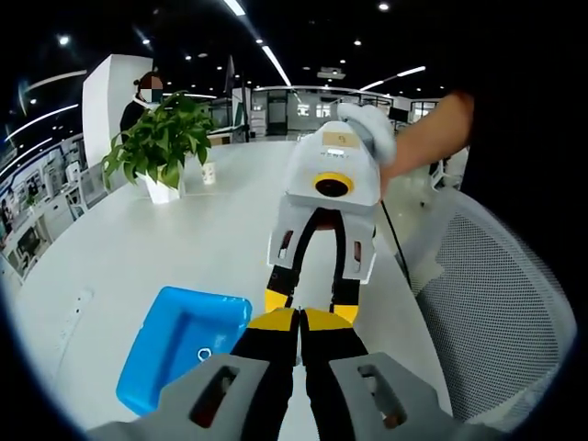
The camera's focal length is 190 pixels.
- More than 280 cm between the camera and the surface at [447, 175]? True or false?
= False.
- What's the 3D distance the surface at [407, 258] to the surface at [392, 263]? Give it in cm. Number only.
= 3.7
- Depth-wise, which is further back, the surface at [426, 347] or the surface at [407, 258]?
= surface at [407, 258]
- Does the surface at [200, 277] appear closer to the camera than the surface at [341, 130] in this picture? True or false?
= False.
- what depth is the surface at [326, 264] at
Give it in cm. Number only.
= 31.4
